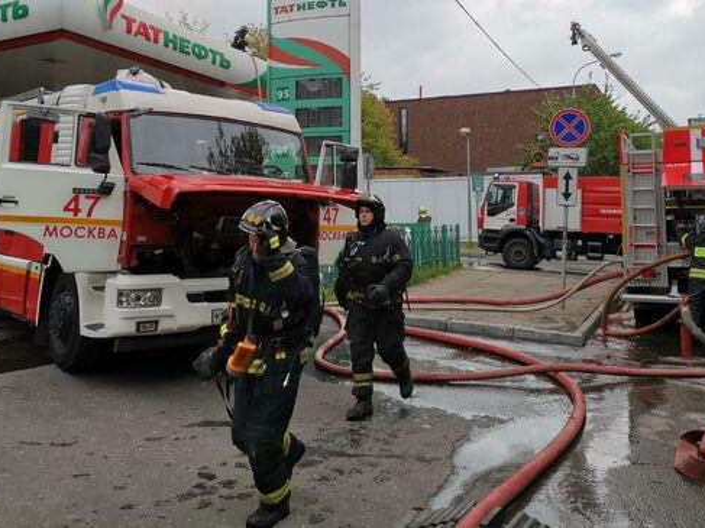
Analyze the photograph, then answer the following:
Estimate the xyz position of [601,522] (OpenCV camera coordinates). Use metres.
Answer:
(1.27, 1.32, 3.66)

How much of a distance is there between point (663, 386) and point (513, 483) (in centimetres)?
325

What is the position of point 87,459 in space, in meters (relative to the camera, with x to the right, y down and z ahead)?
(-1.65, 1.22, 4.60)

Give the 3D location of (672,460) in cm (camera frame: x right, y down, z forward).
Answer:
(205, 126, 457)

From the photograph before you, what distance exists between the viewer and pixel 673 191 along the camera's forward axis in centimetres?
906

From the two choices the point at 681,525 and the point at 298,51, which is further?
the point at 298,51

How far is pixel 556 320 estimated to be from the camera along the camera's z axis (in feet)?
32.0

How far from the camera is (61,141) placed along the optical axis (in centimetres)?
625

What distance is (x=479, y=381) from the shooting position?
6.53 m

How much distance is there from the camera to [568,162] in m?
9.90

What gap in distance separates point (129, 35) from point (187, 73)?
86cm

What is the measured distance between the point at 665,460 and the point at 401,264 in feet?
7.41

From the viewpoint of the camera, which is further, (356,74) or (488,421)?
(356,74)

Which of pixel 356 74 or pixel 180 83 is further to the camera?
pixel 356 74

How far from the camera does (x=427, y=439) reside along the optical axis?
503 centimetres

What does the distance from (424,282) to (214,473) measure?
388 inches

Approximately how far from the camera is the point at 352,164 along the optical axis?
8.32 metres

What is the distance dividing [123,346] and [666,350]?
6.02 metres

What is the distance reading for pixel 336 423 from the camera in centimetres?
543

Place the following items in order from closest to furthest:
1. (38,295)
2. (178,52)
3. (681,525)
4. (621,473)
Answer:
(681,525)
(621,473)
(38,295)
(178,52)

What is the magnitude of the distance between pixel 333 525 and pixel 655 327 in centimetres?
590

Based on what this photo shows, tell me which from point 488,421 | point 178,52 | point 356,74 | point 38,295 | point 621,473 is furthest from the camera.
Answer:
point 356,74

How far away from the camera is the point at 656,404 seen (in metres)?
5.90
